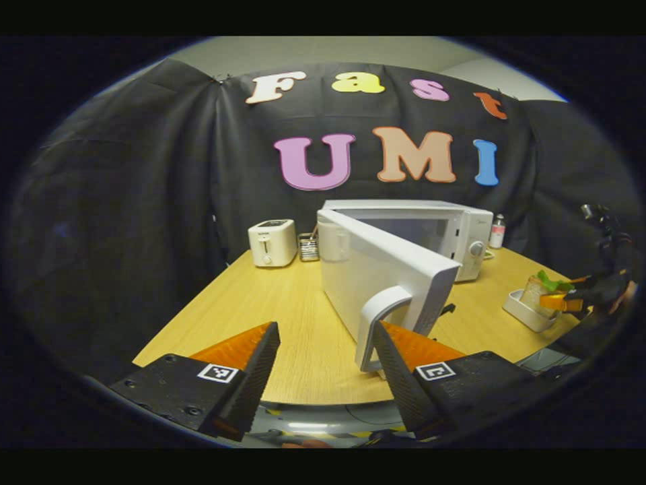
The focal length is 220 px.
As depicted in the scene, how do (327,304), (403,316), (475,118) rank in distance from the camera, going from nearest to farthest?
(403,316)
(327,304)
(475,118)

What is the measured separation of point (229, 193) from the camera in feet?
2.791

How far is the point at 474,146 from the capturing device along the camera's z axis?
28.53 inches

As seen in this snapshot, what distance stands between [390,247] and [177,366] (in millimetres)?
198

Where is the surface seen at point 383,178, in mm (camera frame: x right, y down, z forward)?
(250, -303, 826)

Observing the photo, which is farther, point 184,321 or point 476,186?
point 476,186

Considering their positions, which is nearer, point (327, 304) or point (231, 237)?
point (327, 304)

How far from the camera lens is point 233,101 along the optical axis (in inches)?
27.61

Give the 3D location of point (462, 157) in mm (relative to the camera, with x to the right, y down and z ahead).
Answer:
(632, -443, 755)

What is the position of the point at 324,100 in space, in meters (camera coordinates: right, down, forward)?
(0.002, -0.671, 0.711)

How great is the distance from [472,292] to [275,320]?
499mm

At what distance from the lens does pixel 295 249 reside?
0.811 meters

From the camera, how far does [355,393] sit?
223 mm

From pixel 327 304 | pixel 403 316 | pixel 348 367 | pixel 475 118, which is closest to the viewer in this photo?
pixel 403 316

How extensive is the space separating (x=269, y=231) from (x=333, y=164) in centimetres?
41.3

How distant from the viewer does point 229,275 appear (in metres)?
0.645

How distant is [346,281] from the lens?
333 mm

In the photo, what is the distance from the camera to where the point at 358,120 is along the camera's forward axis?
0.741 m

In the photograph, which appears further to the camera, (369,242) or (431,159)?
(431,159)

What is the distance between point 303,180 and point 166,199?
54.9 cm

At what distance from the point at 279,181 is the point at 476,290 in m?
0.834

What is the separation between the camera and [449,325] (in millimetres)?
350

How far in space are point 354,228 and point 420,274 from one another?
0.478 feet
